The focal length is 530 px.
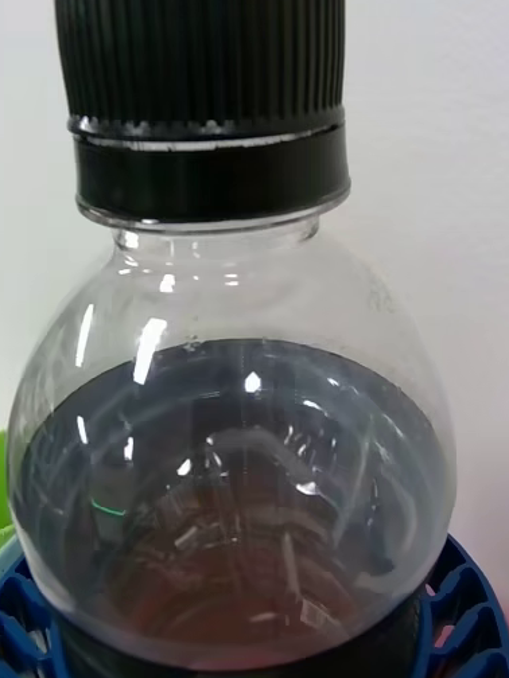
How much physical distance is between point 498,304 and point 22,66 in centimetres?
31.2

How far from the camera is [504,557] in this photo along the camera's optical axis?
0.222 metres

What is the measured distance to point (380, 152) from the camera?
0.635ft

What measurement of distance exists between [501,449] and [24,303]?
0.393 metres

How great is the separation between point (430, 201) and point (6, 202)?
0.341m

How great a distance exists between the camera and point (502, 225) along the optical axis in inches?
6.91

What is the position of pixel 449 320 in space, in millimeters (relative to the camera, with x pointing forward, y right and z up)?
(200, 73, 7)

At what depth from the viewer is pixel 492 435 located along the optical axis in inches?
8.10

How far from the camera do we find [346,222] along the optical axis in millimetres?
215

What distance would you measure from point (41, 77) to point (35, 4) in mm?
38

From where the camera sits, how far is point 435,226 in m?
0.191

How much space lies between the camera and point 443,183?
0.183 m

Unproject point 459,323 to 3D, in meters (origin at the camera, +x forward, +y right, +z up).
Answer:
(0.198, 0.076, 0.006)

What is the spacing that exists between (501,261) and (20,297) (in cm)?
39.6

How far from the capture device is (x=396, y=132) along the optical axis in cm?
18.7

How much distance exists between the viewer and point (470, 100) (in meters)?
0.168

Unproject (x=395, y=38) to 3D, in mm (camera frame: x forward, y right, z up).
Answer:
(175, 46, 100)
